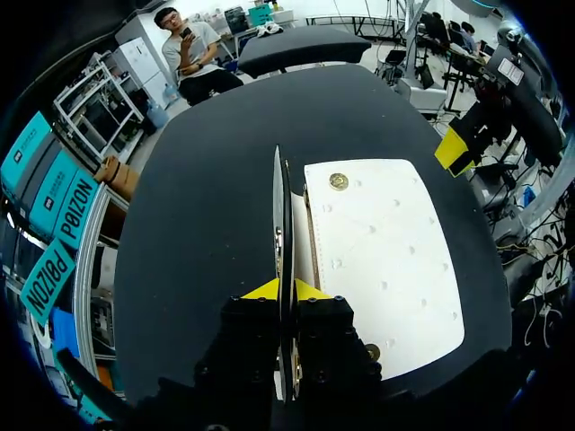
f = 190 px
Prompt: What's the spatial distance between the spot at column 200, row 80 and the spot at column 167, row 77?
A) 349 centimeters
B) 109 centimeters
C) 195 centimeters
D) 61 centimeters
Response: A)

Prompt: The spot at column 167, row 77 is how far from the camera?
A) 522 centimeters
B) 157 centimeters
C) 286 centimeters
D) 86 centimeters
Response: C)

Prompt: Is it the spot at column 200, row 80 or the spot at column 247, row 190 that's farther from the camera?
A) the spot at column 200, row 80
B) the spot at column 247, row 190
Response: A)

